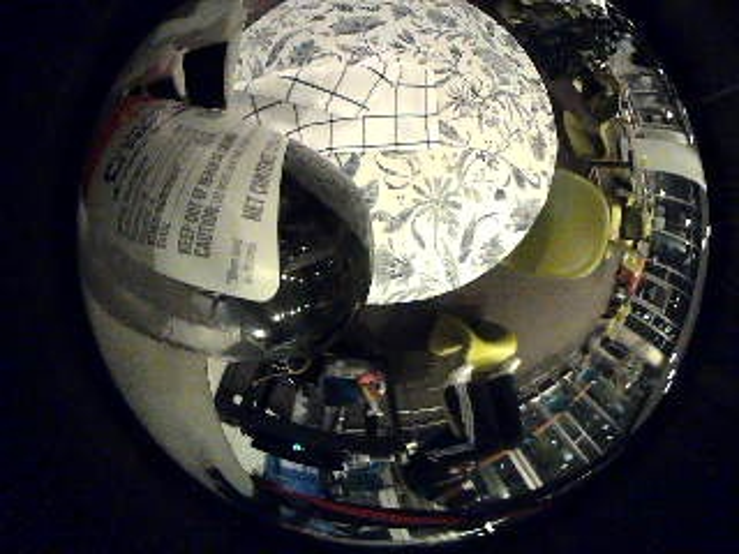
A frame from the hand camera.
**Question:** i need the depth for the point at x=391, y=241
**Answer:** About 331 millimeters.

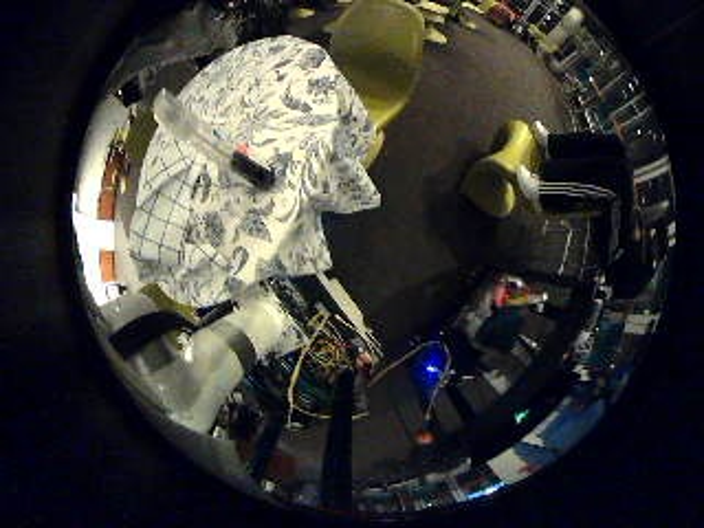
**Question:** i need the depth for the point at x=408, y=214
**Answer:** About 1142 millimeters.

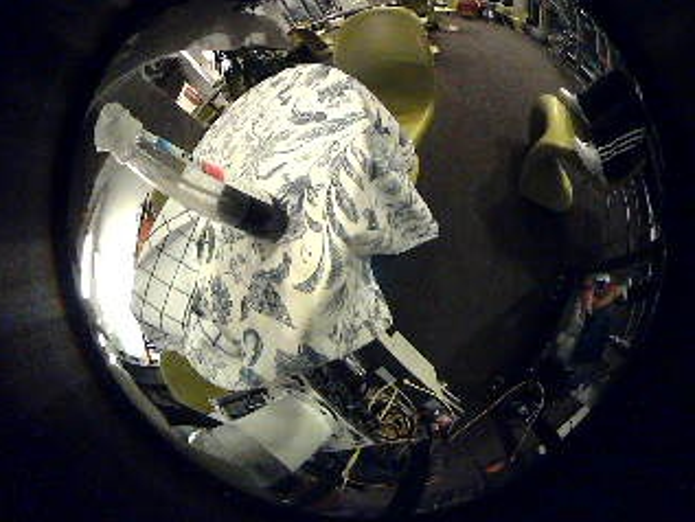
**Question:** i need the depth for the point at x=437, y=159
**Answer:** About 848 millimeters.

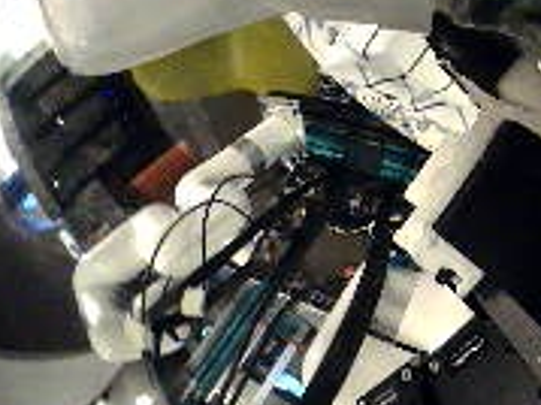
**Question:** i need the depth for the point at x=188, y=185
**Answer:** About 454 millimeters.

